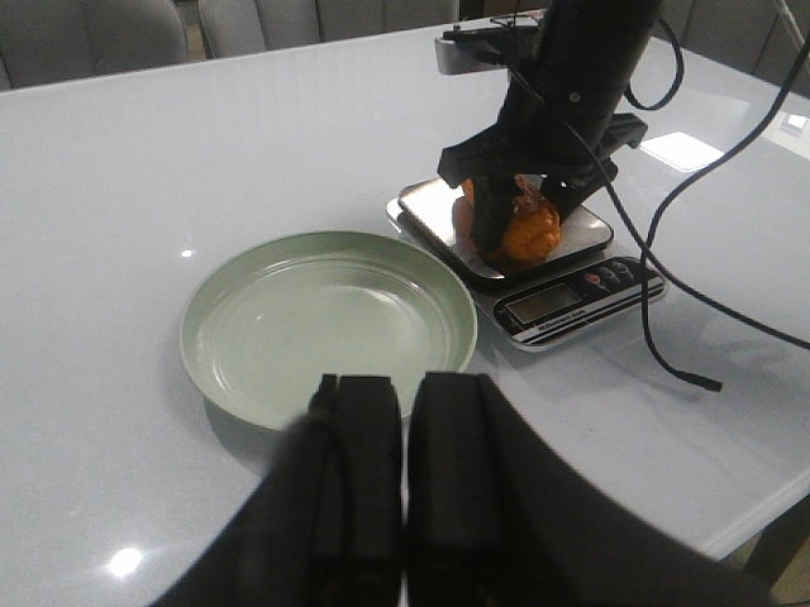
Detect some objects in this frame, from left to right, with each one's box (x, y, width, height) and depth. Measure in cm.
- gray chair: [0, 0, 187, 90], 98.4 cm
- light green plate: [181, 233, 296, 196], 43.0 cm
- digital kitchen scale: [387, 180, 280, 172], 46.6 cm

